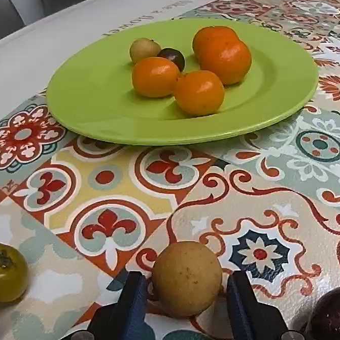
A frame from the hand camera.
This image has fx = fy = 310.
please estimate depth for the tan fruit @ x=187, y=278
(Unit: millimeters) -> 112mm
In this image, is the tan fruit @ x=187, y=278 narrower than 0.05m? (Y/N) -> Y
